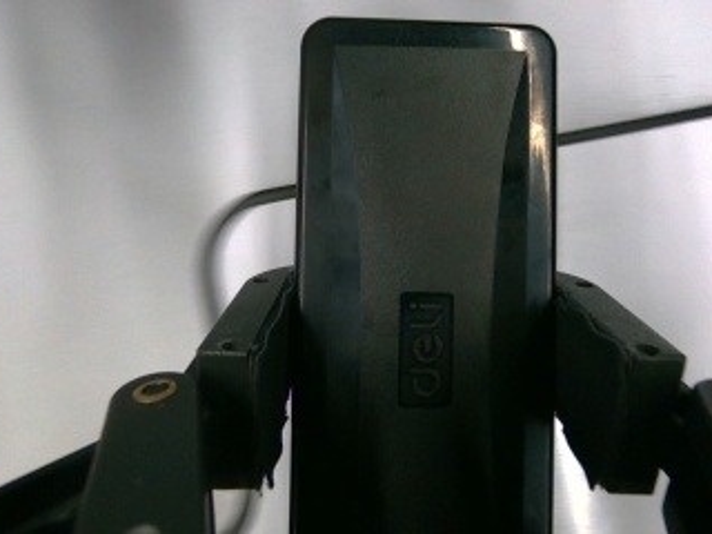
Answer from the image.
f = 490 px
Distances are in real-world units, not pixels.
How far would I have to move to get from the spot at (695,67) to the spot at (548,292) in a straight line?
3.8 inches
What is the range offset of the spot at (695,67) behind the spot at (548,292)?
1.9 inches
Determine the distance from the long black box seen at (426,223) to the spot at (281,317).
1.1 inches
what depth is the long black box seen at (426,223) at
3.1 inches
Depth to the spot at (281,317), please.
3.1 inches
